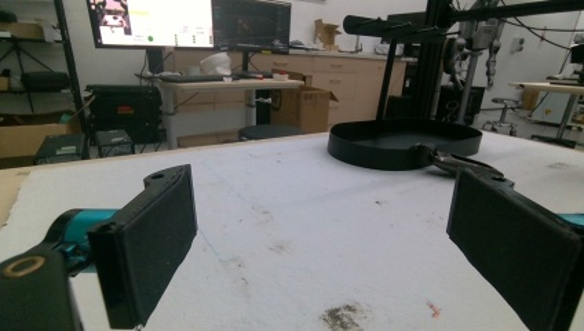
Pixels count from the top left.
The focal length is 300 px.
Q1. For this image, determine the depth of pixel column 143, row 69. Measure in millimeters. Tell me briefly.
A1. The depth of pixel column 143, row 69 is 2681 millimeters.

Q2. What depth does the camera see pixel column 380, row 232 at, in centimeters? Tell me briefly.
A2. The estimated depth of pixel column 380, row 232 from the camera is 25.7 centimeters.

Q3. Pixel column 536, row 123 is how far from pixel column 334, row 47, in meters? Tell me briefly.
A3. The distance of pixel column 334, row 47 from pixel column 536, row 123 is about 2.443 meters.

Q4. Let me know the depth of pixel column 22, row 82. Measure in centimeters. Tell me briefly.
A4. Pixel column 22, row 82 is at a depth of 226.4 centimeters.

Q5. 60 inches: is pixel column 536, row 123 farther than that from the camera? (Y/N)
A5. Y

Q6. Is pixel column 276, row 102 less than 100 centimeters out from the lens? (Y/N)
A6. N

